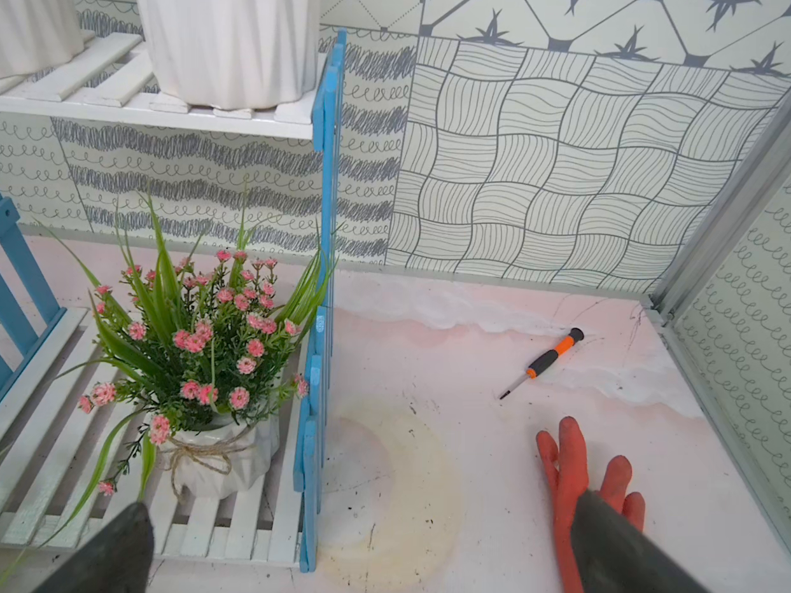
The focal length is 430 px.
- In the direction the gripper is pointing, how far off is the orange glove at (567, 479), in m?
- approx. 0.184 meters
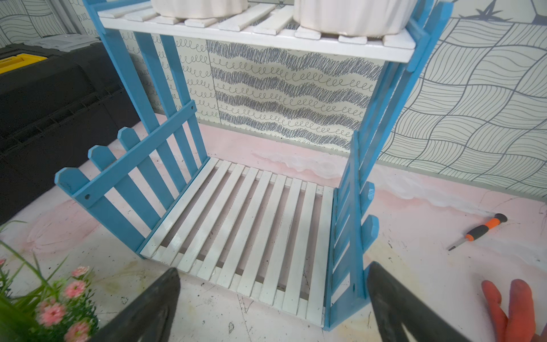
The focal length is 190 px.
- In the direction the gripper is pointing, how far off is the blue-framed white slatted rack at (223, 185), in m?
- approx. 0.261 meters
